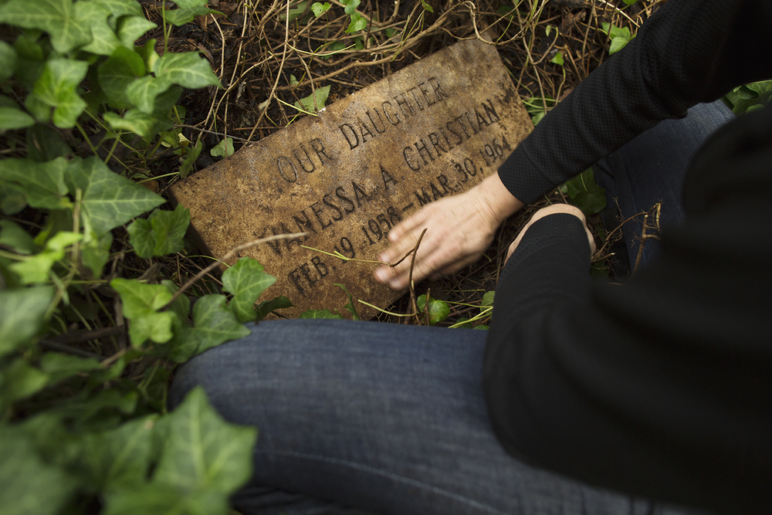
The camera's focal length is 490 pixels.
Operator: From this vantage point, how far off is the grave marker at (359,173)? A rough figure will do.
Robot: The depth is 606 mm.
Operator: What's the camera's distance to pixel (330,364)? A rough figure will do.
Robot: About 394 mm from the camera.
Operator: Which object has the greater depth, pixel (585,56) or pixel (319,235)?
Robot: pixel (585,56)
